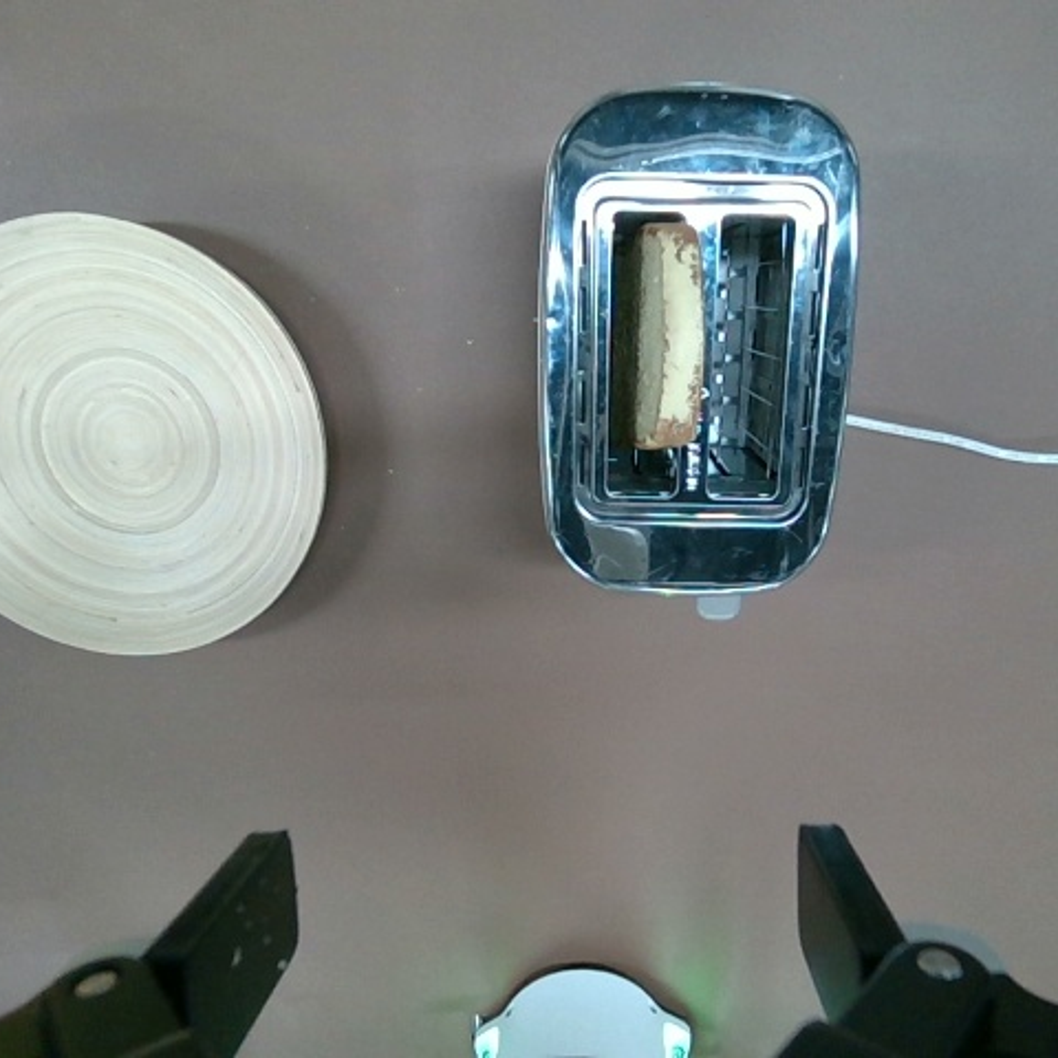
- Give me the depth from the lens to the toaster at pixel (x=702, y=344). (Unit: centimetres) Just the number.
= 37.4
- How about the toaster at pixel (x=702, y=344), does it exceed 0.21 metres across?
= no
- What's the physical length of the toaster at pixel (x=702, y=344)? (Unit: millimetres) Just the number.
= 248
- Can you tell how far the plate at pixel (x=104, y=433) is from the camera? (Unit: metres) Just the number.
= 0.599
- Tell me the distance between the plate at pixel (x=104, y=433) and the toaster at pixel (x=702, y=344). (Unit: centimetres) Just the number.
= 45.5
